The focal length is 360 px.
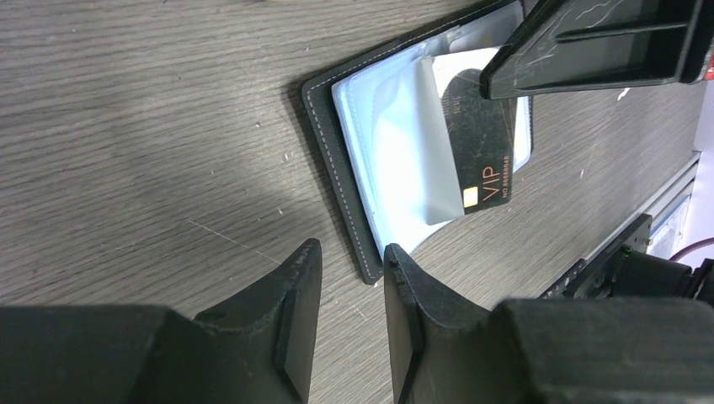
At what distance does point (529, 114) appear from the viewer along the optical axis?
226 mm

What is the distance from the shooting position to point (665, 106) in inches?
16.07

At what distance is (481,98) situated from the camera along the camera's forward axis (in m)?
0.179

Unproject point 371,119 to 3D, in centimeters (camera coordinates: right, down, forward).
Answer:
(0.6, -3.6, 15.2)

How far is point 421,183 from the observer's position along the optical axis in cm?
18.1

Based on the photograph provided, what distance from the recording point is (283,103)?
0.455 feet

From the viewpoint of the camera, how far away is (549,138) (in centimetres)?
26.7

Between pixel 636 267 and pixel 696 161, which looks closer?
pixel 636 267

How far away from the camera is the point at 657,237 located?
0.501 m

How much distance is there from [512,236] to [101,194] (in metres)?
0.252

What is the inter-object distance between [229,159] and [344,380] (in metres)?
0.135

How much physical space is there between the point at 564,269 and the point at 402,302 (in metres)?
0.324

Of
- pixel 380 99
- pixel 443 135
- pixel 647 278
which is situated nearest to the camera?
pixel 380 99

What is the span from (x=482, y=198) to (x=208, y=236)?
0.142 meters

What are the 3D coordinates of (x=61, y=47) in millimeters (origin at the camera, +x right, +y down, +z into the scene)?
(-80, -43, 98)

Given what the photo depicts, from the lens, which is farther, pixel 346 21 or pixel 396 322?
pixel 346 21

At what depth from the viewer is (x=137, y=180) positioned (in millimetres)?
116

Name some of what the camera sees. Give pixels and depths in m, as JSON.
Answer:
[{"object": "dark credit card", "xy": [482, 144], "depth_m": 0.187}]
